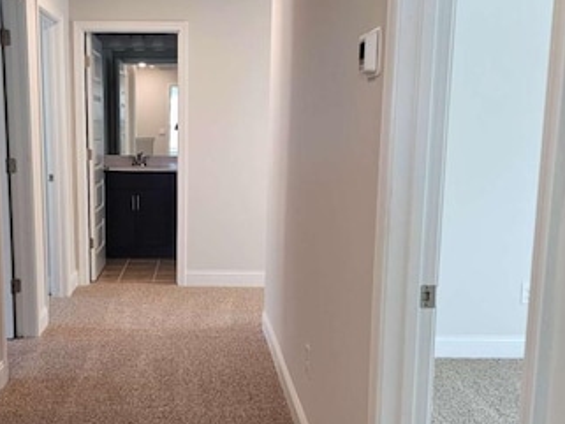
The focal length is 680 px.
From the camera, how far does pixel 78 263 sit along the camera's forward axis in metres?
5.41

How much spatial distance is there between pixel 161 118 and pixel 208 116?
2329mm

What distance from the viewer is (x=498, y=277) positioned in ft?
13.0

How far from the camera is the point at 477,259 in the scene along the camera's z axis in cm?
394

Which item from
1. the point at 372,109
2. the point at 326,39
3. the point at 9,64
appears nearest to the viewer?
the point at 372,109

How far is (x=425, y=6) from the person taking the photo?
1544 millimetres

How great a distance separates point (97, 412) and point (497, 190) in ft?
7.97

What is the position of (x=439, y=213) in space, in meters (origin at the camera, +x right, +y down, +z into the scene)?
(0.35, 0.01, 1.60)

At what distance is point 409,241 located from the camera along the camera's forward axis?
1.60 meters

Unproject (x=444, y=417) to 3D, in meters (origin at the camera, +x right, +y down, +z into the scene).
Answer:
(0.71, 0.92, 3.11)

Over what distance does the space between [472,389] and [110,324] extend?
2.23 m

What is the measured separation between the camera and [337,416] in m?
2.13

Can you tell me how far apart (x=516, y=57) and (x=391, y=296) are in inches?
103

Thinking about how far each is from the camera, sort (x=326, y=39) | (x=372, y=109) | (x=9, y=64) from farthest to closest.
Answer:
(x=9, y=64)
(x=326, y=39)
(x=372, y=109)

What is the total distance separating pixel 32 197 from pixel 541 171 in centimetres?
343

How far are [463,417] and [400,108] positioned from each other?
2006 millimetres

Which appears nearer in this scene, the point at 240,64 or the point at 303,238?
the point at 303,238

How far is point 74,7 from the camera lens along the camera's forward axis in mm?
5120

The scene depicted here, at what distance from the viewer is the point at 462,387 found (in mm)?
3491

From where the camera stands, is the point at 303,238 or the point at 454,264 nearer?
the point at 303,238

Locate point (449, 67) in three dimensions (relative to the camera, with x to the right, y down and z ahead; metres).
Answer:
(0.37, -0.32, 1.59)

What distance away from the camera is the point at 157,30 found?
17.0 ft

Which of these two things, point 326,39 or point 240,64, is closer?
point 326,39
